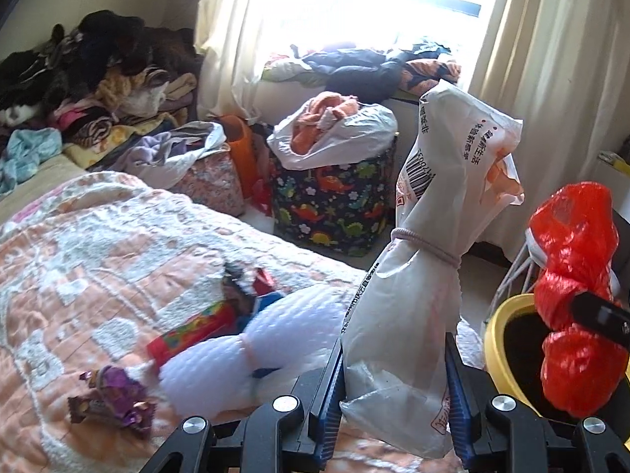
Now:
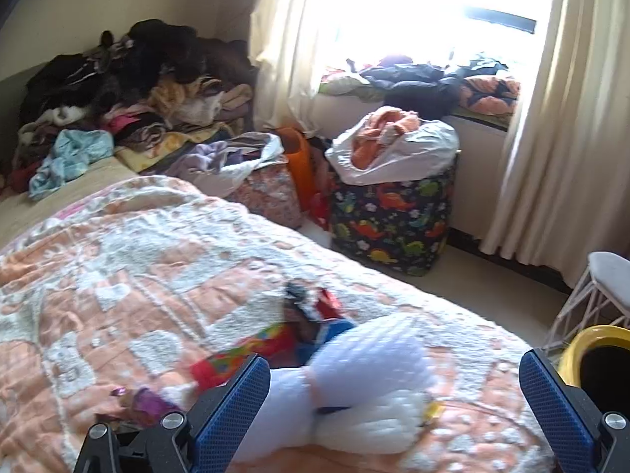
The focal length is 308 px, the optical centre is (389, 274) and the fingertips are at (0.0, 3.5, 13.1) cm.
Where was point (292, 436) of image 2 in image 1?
[234, 397]
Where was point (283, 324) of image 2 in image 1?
[224, 302]
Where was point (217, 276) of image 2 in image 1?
[165, 263]
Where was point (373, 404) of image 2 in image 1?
[299, 363]
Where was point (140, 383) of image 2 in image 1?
[104, 366]
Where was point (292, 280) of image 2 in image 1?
[232, 262]
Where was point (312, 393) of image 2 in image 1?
[247, 356]
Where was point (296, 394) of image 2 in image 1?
[234, 358]
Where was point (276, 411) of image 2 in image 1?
[218, 375]
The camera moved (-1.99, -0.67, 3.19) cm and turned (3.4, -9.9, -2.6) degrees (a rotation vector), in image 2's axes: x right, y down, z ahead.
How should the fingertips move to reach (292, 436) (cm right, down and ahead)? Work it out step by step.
In image 1: (234, 397)
Lens distortion: too large to triangulate
Depth: about 16.7 cm
Right of the camera: about -6.1 cm
Down from the camera: about 10.2 cm
Offset = (right, down, depth) - fingertips = (-6.1, 10.2, 16.7) - (0.0, 3.5, 13.1) = (-6.1, 6.7, 3.6) cm
Would closing now pinch that exact spot? no
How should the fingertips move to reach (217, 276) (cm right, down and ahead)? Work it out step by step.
In image 1: (165, 263)
Lens distortion: too large to triangulate
Depth: about 31.1 cm
Right of the camera: about -19.7 cm
Down from the camera: about 0.2 cm
Offset = (right, down, depth) - fingertips = (-19.7, 0.2, 31.1) - (0.0, 3.5, 13.1) = (-19.7, -3.3, 18.0) cm
Would closing now pinch that exact spot? no
